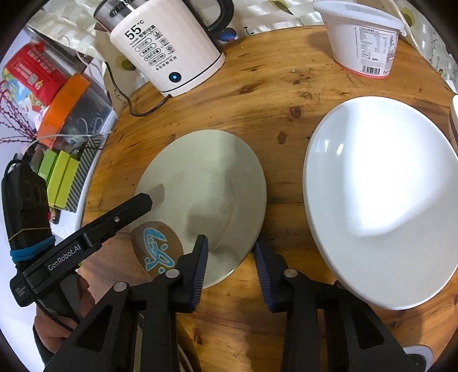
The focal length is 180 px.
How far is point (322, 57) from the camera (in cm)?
16.5
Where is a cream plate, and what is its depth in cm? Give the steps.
Position in the image: (204, 184)
Edge pixels: (177, 236), (247, 145)
Size in the image = sqrt((247 - 177)**2 + (236 - 145)**2) = 115 px
Real size ~ 9.9 cm
Distance from the camera = focal length * real size / size in the image = 180 * 9.9 / 115 = 15.5 cm
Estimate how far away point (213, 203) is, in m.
0.144
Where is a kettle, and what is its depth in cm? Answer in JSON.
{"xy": [185, 62], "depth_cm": 20.8}
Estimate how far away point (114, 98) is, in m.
0.348
